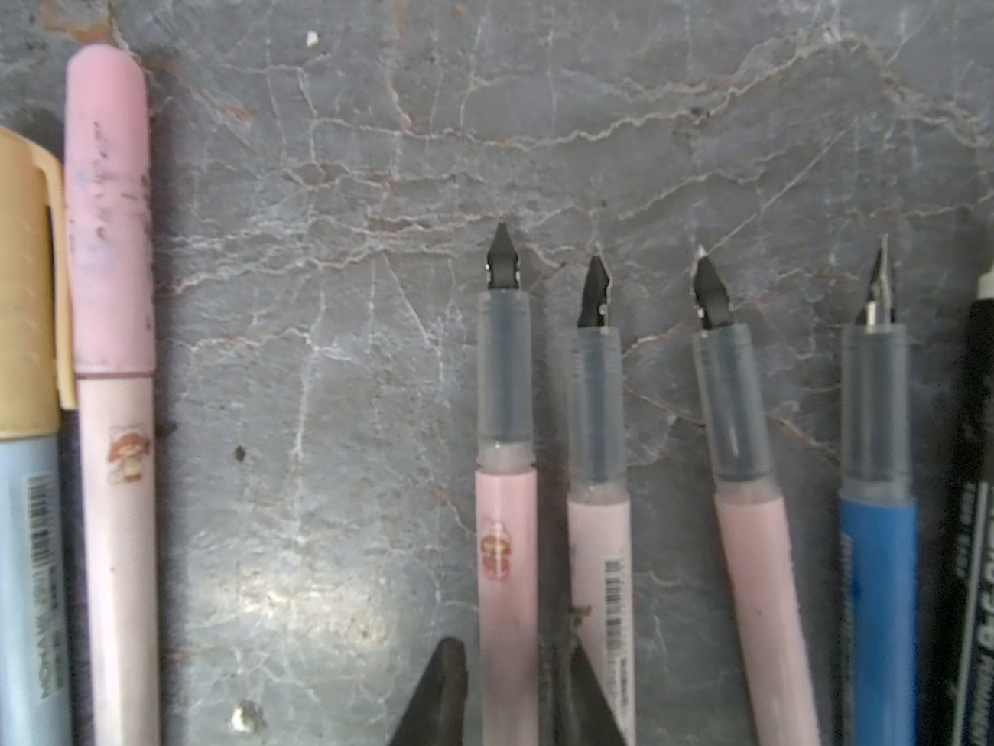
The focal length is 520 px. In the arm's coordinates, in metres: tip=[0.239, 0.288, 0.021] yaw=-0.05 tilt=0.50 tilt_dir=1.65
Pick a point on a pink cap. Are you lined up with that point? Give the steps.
Pink cap: pixel (105, 137)
Where the gripper would land: (501, 669)
Offset right in the picture: about -0.074 m
Offset up in the picture: about 0.091 m
Picture right, in the arm's axes = (cos(yaw), sin(yaw)) = (cos(-0.05), sin(-0.05)) = (0.999, -0.050)
Picture up, in the arm's axes = (-sin(yaw), cos(yaw)) = (0.050, 0.999)
Move = offset right * picture right + offset up * picture up = -0.074 * (0.999, -0.050) + 0.091 * (0.050, 0.999) = (-0.069, 0.095) m
New position = tip + move = (0.239, 0.288) + (-0.069, 0.095) = (0.170, 0.383) m
Length of the move = sqrt((-0.069)^2 + 0.095^2) = 0.117 m
Lined up (within 0.02 m)? 0.117 >= 0.02, so no
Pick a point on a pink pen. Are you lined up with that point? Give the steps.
Pink pen: pixel (111, 281)
Where the gripper would land: (501, 669)
Offset right in the picture: about -0.073 m
Offset up in the picture: about 0.067 m
Picture right, in the arm's axes = (cos(yaw), sin(yaw)) = (cos(-0.05), sin(-0.05)) = (0.999, -0.050)
Picture up, in the arm's axes = (-sin(yaw), cos(yaw)) = (0.050, 0.999)
Move = offset right * picture right + offset up * picture up = -0.073 * (0.999, -0.050) + 0.067 * (0.050, 0.999) = (-0.070, 0.071) m
New position = tip + move = (0.239, 0.288) + (-0.070, 0.071) = (0.169, 0.359) m
Length of the move = sqrt((-0.070)^2 + 0.071^2) = 0.100 m
Lined up (within 0.02 m)? 0.100 >= 0.02, so no
